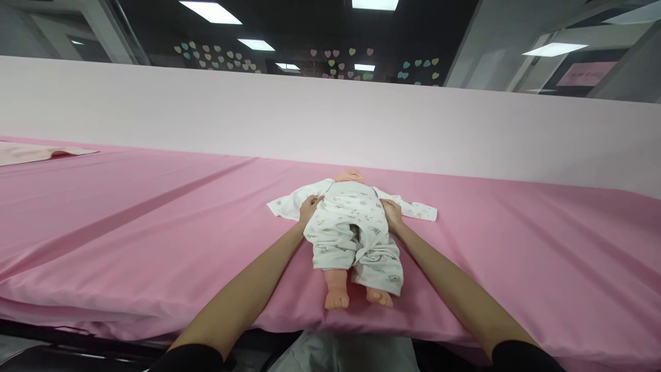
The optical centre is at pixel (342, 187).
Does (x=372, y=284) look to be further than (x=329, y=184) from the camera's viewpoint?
No

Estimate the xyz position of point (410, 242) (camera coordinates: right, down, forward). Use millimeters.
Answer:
(145, 156, 343)

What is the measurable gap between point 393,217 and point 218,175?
0.650 metres

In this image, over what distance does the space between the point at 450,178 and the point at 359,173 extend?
1.741ft

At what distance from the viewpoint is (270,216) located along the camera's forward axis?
1.457ft

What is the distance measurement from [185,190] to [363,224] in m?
0.569

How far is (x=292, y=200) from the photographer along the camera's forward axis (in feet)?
1.525

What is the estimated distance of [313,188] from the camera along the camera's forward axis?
1.597 ft

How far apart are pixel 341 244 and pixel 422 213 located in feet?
1.073

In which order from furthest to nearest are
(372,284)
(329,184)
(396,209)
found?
(329,184) > (396,209) > (372,284)

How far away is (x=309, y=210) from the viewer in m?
0.382

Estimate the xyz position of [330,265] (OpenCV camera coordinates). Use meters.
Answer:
(-0.020, 0.171, 0.267)

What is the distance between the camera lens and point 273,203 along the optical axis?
461 millimetres

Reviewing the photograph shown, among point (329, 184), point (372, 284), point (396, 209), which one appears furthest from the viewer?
point (329, 184)

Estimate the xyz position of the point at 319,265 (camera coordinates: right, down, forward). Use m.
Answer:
(-0.040, 0.176, 0.273)

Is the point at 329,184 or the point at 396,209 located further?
the point at 329,184

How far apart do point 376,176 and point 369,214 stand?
0.420m

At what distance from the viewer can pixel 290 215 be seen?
1.463 feet

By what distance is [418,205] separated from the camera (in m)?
0.515

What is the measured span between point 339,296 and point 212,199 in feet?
1.578

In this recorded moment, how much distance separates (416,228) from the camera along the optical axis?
1.455ft

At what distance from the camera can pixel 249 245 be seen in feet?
1.145
